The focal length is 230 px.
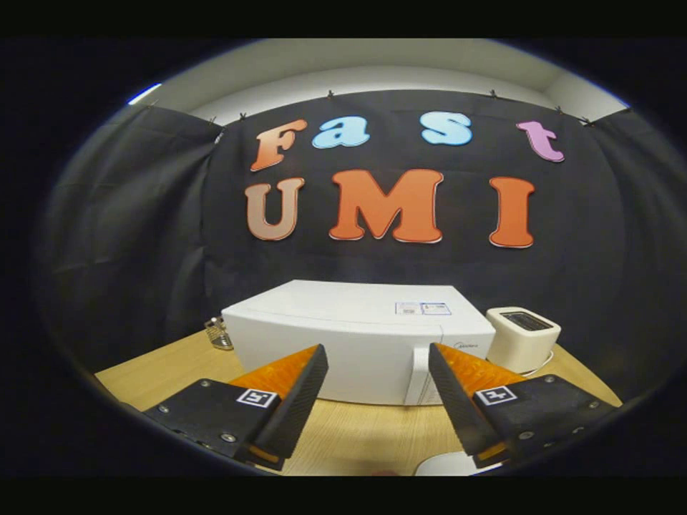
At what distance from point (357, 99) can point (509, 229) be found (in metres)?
0.829

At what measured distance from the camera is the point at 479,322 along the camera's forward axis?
25.4 cm

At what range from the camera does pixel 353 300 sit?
39.3 cm

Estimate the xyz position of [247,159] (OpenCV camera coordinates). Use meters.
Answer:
(-0.463, -0.524, 0.943)

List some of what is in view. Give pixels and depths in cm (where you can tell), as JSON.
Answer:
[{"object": "pale wooden table", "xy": [157, 375]}, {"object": "white microwave", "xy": [357, 344], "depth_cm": 27.9}]

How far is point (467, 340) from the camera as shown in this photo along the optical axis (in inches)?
9.40

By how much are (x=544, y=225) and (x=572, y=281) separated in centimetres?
26.4

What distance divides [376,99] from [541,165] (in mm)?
697

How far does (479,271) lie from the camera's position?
0.654m

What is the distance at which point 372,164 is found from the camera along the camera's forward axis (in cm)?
75.1

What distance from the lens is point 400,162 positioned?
71.8 centimetres

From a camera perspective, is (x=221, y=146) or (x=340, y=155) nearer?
(x=340, y=155)

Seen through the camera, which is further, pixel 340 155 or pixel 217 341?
pixel 340 155

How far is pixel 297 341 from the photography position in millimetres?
295

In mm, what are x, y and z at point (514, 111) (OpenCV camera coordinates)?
(633, -689, 552)

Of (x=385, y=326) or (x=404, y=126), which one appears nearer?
(x=385, y=326)

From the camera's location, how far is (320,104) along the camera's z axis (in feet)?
2.666

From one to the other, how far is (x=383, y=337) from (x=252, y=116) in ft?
4.233
